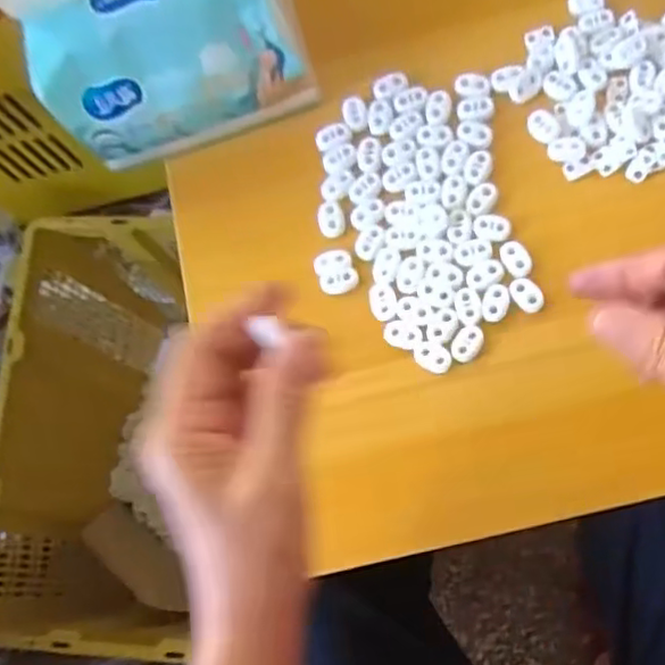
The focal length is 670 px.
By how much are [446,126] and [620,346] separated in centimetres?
22.3

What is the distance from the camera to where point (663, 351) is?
257mm

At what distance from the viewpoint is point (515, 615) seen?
790 mm

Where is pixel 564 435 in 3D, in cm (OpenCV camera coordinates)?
(14.7, 6.5, 40.0)

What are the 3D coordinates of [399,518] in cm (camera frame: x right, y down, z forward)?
(4.1, 11.2, 38.4)

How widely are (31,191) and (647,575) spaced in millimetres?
987

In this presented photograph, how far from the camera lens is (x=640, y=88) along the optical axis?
418 mm

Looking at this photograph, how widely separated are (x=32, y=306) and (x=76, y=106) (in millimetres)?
469

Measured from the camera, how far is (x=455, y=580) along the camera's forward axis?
0.840 m

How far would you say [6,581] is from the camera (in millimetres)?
783

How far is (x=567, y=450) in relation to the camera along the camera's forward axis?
0.399 m

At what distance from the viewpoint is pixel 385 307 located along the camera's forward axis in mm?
415

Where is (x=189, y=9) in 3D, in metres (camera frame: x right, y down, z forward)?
(-0.066, -0.162, 0.436)

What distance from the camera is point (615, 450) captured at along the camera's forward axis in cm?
39.3

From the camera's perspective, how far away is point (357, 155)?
1.500ft

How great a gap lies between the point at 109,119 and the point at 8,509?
512mm

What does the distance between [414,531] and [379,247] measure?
17.3cm
